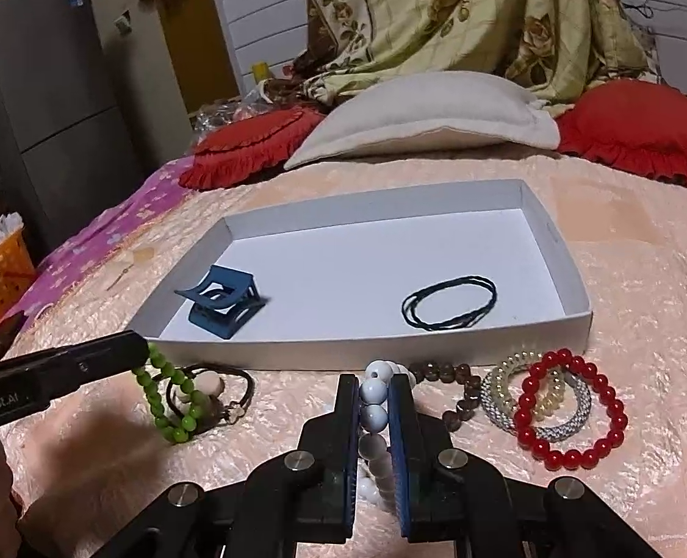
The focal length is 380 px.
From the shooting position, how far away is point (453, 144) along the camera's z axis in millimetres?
507

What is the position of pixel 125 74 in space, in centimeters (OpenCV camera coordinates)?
(-114.4, -106.7, 151.0)

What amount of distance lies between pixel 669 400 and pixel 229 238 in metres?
0.45

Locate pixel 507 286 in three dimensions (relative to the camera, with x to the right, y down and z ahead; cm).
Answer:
(11.9, 0.5, 25.5)

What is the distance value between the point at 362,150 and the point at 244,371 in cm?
42.7

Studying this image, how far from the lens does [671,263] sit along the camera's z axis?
0.720ft

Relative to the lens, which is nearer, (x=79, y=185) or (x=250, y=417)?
(x=250, y=417)

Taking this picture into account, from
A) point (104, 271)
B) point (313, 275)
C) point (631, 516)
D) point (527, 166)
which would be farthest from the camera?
point (104, 271)

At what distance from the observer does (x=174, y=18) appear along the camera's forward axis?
1.24m

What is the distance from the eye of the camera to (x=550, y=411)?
0.16 meters

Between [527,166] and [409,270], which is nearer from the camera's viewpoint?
[409,270]

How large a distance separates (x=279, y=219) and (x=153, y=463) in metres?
0.29

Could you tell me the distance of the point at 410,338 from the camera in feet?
0.66

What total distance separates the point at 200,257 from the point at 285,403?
0.746 ft

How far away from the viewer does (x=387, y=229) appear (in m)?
0.37

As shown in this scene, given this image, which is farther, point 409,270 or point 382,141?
point 382,141

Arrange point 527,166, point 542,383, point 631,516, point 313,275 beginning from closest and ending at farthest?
1. point 631,516
2. point 542,383
3. point 313,275
4. point 527,166

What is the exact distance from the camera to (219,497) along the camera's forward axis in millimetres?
71

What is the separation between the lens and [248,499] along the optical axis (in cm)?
6.6

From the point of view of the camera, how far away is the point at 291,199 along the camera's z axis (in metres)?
0.51

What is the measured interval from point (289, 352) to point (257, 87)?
1152mm

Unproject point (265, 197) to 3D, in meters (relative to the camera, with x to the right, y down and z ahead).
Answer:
(-0.111, -0.115, 0.520)

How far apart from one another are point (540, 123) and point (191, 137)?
161.8 cm
